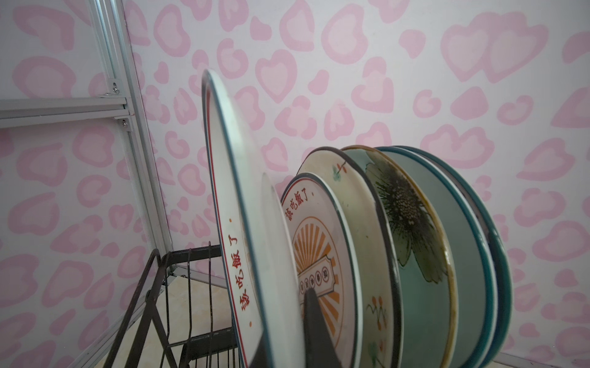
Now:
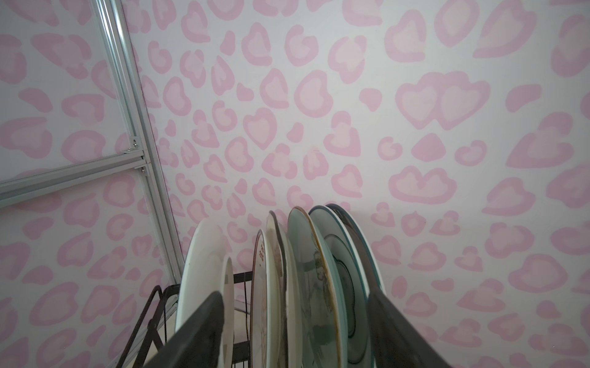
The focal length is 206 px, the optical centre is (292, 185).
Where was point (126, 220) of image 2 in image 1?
[103, 184]
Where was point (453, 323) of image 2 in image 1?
hidden
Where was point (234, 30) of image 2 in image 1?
out of view
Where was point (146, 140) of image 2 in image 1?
[129, 86]
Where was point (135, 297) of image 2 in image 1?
[112, 277]
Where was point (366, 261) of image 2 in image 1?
[469, 194]
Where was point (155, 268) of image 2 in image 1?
[137, 245]
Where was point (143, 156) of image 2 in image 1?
[125, 105]
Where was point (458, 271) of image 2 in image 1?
hidden
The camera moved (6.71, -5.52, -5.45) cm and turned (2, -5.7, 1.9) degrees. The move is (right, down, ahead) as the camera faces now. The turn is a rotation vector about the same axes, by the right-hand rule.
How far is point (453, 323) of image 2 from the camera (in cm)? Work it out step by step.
In image 1: hidden, so can't triangulate
Depth by eye ≈ 41.6 cm
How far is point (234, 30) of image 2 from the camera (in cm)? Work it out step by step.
In image 1: out of view, so can't triangulate
Depth by eye ≈ 37.2 cm
